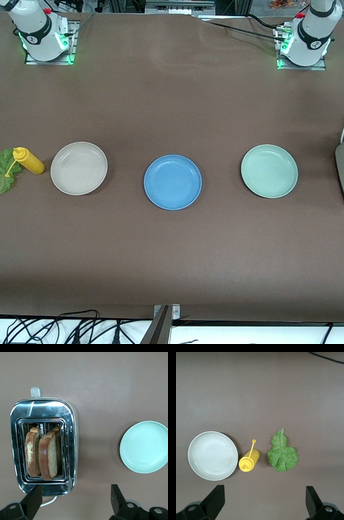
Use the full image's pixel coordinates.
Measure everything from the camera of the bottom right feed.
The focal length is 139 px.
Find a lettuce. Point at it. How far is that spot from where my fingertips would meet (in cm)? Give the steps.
Where the fingertips would meet: at (266, 489), depth ≈ 16.4 cm
Lettuce: at (283, 453), depth ≈ 54.3 cm
Forward = object depth - fingertip depth = 54.3 - 16.4 = 37.9 cm
Right of the fingertips ≈ 4.0 cm
Down from the fingertips ≈ -0.2 cm
Distance = √(forward² + right² + down²) = √(37.9² + 4.0² + (-0.2)²) = 38.1 cm
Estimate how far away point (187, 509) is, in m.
0.103
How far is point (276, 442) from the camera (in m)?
0.543
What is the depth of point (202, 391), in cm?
53.6
